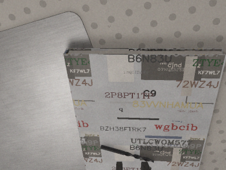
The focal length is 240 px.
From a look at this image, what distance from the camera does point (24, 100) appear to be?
0.259 meters

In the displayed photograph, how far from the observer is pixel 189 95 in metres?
0.219

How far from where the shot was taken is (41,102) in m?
0.258

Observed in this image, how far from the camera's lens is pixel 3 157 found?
0.320 metres

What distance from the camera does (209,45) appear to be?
203 mm

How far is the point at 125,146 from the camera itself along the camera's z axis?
268 mm

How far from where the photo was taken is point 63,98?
0.825ft
